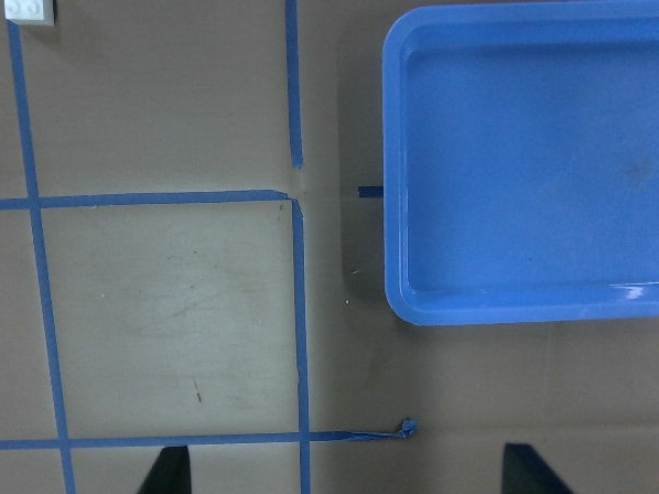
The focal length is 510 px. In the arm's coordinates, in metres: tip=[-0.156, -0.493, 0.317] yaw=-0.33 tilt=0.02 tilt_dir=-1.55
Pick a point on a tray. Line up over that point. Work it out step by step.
Tray: pixel (520, 109)
Where the gripper would land: (322, 281)
Error right in the image ≈ 0.177 m
Error up in the image ≈ 0.150 m
Image right, in the arm's axes = (cos(yaw), sin(yaw)) = (cos(-0.33), sin(-0.33)) = (0.946, -0.324)
Image up, in the arm's axes = (-sin(yaw), cos(yaw)) = (0.324, 0.946)
Move = error right · image right + error up · image up = 0.177 · (0.946, -0.324) + 0.150 · (0.324, 0.946) = (0.216, 0.085) m
Goal = tip + move = (-0.156, -0.493) + (0.216, 0.085) = (0.060, -0.408) m
Length of the move = √(0.216² + 0.085²) = 0.232 m
Already lined up (within 0.02 m)? 0.232 ≥ 0.02, so no
